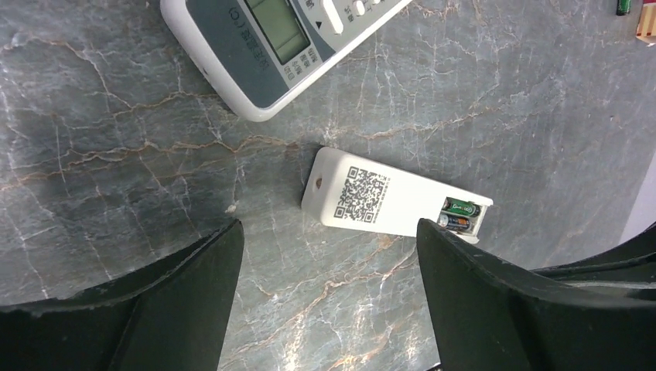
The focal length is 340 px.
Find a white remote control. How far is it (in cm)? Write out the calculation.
Location: (387, 197)
Opposite edges: (386, 232), (405, 171)
Apparent size = √((405 − 386)² + (232 − 171)²) = 64 px
Real size ≈ 3.5 cm
Depth = focal length × real size / apparent size = 340 × 3.5 / 64 = 18.6 cm
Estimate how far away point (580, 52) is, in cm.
30.0
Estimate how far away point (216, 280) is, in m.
0.114
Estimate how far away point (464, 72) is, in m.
0.214
